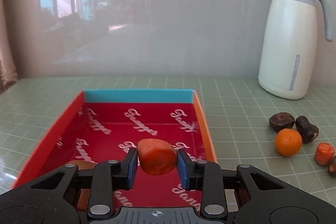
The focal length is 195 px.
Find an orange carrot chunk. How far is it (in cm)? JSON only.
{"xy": [156, 156], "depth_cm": 12.8}
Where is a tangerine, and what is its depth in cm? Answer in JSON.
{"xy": [288, 141], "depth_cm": 20.1}
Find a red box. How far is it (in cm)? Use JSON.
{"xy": [142, 96], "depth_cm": 27.2}
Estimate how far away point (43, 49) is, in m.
0.50
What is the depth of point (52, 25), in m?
0.47
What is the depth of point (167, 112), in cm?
28.0
